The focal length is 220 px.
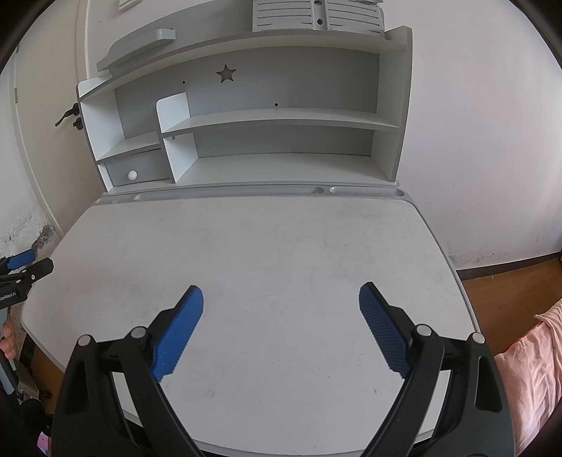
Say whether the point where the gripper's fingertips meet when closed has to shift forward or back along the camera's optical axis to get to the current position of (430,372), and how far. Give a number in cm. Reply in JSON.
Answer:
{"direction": "back", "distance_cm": 8.5}

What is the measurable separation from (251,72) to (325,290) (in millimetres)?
482

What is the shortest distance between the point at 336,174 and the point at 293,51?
1.018ft

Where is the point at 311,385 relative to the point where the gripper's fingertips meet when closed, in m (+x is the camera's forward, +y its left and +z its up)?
(0.021, -0.023, -0.098)

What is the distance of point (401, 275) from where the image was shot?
0.235 m

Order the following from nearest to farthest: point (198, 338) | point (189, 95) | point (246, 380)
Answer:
1. point (246, 380)
2. point (198, 338)
3. point (189, 95)

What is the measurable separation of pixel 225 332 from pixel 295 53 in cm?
53.9

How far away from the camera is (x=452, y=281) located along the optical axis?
21.6 cm

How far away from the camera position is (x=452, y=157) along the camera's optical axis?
1.729ft

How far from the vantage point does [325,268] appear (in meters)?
0.252

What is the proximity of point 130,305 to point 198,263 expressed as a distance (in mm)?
110

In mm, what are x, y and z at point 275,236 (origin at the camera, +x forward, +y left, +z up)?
(297, 11, -8)

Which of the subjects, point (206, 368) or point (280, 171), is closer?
point (206, 368)

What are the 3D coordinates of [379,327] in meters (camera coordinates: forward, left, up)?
(0.082, -0.043, -0.043)

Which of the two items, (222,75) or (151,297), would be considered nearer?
(151,297)

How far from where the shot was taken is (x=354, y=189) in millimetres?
389

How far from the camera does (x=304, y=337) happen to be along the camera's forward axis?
188 mm

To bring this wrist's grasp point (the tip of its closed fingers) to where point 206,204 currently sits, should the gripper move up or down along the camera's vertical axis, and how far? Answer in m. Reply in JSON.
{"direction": "up", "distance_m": 0.083}

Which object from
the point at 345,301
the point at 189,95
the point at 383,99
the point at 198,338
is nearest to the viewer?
the point at 198,338

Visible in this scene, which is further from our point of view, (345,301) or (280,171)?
(280,171)

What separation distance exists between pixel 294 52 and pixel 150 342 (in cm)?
54.5

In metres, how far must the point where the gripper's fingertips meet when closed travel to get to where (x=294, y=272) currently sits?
0.121

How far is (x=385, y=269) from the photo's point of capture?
0.244 meters

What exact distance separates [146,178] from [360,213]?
495mm

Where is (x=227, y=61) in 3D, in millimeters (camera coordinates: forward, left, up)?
(380, 131, 398)

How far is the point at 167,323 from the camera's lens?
76mm

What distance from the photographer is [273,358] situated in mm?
173
